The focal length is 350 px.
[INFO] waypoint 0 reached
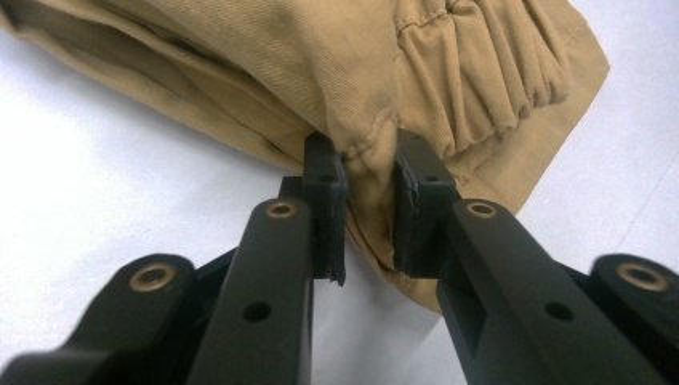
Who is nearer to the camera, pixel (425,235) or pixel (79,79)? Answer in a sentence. Checking pixel (425,235) against pixel (79,79), the one with less depth is pixel (425,235).
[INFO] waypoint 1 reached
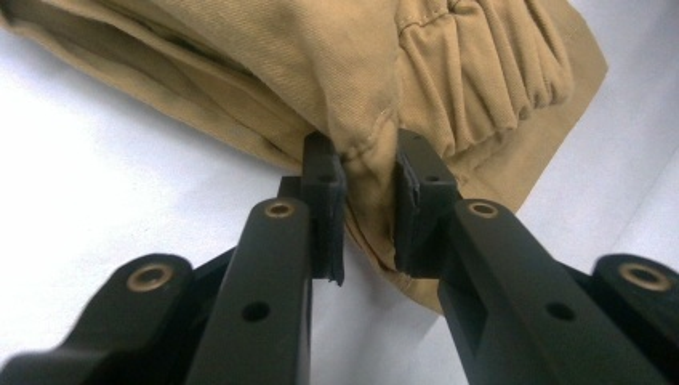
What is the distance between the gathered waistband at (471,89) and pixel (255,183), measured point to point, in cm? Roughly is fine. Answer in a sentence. The straight-line distance between the gathered waistband at (471,89) and pixel (255,183) is 6cm.
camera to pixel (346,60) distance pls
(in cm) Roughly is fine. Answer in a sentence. Pixel (346,60) appears at a camera distance of 7cm.
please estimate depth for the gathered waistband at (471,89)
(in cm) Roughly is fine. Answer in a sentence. The gathered waistband at (471,89) sits 9cm from the camera.
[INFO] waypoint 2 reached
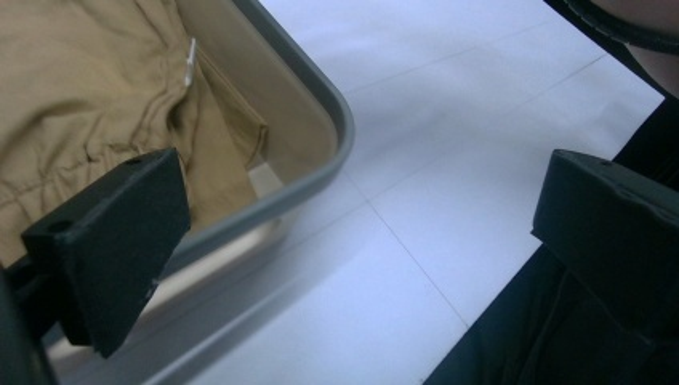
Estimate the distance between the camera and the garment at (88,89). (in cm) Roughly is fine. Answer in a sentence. The estimated depth of the garment at (88,89) from the camera is 19cm.
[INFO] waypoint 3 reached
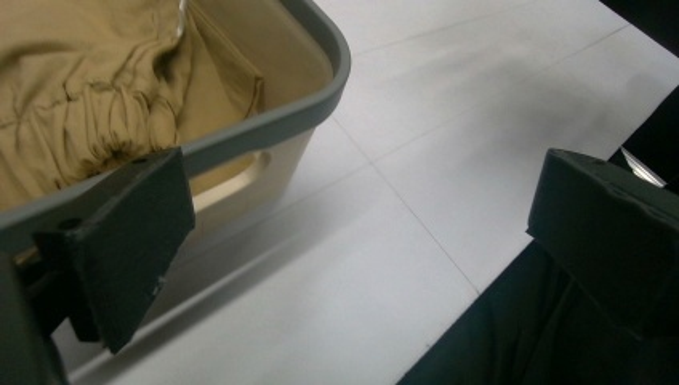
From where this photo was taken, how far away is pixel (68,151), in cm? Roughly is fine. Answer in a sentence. Relative to the camera, pixel (68,151) sits at a depth of 14cm.
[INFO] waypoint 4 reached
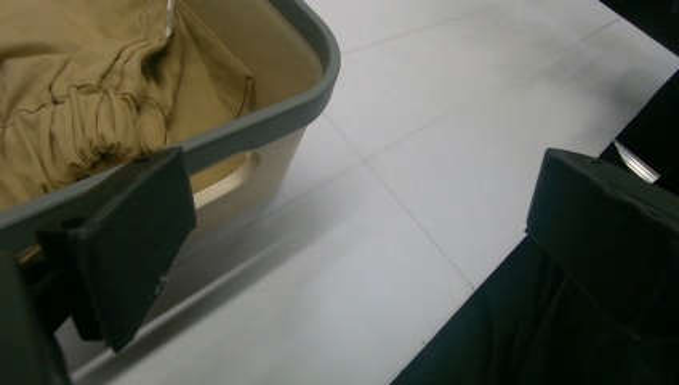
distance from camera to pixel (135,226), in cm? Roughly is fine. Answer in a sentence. The camera sees pixel (135,226) at a depth of 7cm.
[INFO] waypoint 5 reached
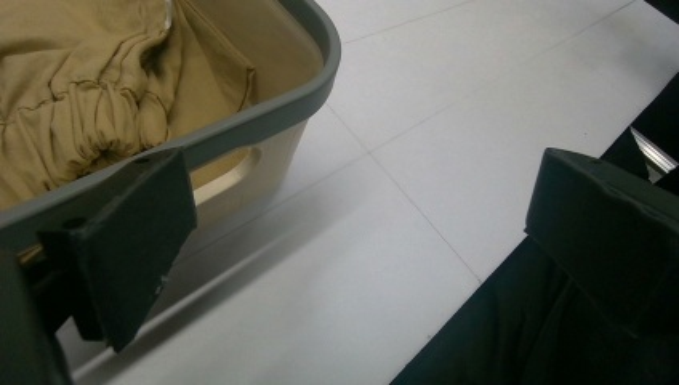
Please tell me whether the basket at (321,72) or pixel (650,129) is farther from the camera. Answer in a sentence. Comparing the basket at (321,72) with pixel (650,129), the object at greater depth is pixel (650,129).
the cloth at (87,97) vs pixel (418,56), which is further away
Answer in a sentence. Between the cloth at (87,97) and pixel (418,56), the object deeper in the scene is pixel (418,56).
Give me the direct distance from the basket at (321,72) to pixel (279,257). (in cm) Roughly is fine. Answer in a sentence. From the basket at (321,72) to pixel (279,257) it is 9cm.
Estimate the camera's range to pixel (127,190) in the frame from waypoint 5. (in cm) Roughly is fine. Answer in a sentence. The camera's distance to pixel (127,190) in the frame from waypoint 5 comes out to 6cm.
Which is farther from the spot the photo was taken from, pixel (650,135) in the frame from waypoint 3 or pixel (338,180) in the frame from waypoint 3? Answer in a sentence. Looking at pixel (650,135) in the frame from waypoint 3 and pixel (338,180) in the frame from waypoint 3, the one further back is pixel (650,135) in the frame from waypoint 3.
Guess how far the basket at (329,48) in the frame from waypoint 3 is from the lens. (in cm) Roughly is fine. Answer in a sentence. Looking through the camera, the basket at (329,48) in the frame from waypoint 3 is about 15cm away.
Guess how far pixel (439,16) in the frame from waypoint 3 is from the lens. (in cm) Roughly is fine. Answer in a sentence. The camera's distance to pixel (439,16) in the frame from waypoint 3 comes out to 36cm.
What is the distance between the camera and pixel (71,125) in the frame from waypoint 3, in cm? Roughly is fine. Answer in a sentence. The range from the camera to pixel (71,125) in the frame from waypoint 3 is 14cm.
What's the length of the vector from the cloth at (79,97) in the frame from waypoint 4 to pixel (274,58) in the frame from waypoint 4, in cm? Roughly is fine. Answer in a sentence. The distance from the cloth at (79,97) in the frame from waypoint 4 to pixel (274,58) in the frame from waypoint 4 is 9cm.
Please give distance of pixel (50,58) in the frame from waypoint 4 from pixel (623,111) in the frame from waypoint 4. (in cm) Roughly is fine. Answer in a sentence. The real-world distance between pixel (50,58) in the frame from waypoint 4 and pixel (623,111) in the frame from waypoint 4 is approximately 49cm.
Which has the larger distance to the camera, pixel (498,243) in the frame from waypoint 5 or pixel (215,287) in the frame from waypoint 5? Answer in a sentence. Comparing pixel (498,243) in the frame from waypoint 5 with pixel (215,287) in the frame from waypoint 5, the object at greater depth is pixel (498,243) in the frame from waypoint 5.
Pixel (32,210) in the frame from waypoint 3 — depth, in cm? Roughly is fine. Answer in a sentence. Pixel (32,210) in the frame from waypoint 3 lies at roughly 7cm from the camera.
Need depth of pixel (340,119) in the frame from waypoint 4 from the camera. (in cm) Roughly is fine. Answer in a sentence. The camera sees pixel (340,119) in the frame from waypoint 4 at a depth of 24cm.
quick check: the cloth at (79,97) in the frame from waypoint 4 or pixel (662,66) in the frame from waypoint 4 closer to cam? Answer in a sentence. Of the cloth at (79,97) in the frame from waypoint 4 and pixel (662,66) in the frame from waypoint 4, the lower depth value goes to the cloth at (79,97) in the frame from waypoint 4.
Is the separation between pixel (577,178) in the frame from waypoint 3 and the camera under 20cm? Yes.
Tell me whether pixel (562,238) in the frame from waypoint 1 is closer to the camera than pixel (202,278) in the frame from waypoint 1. No.
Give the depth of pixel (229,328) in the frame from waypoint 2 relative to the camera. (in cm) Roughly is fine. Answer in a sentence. The z-distance from the camera to pixel (229,328) in the frame from waypoint 2 is 18cm.
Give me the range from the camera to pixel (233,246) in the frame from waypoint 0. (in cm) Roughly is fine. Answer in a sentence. From the look of it, pixel (233,246) in the frame from waypoint 0 is 10cm from the camera.
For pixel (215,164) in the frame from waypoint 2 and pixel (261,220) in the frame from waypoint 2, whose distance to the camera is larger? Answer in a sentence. Comparing pixel (261,220) in the frame from waypoint 2 and pixel (215,164) in the frame from waypoint 2, the more distant object is pixel (215,164) in the frame from waypoint 2.
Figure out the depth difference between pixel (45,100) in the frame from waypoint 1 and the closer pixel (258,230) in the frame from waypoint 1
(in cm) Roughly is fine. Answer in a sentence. How much farther pixel (45,100) in the frame from waypoint 1 is than pixel (258,230) in the frame from waypoint 1 from the camera: 4cm.
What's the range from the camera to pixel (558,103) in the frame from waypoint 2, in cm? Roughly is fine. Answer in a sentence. Pixel (558,103) in the frame from waypoint 2 has a depth from the camera of 41cm.
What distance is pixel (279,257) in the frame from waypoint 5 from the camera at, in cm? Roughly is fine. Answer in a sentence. The estimated depth of pixel (279,257) in the frame from waypoint 5 from the camera is 18cm.
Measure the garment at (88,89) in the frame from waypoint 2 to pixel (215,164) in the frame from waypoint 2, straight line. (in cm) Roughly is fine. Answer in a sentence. Pixel (215,164) in the frame from waypoint 2 lies at a distance from the garment at (88,89) in the frame from waypoint 2 of about 8cm.
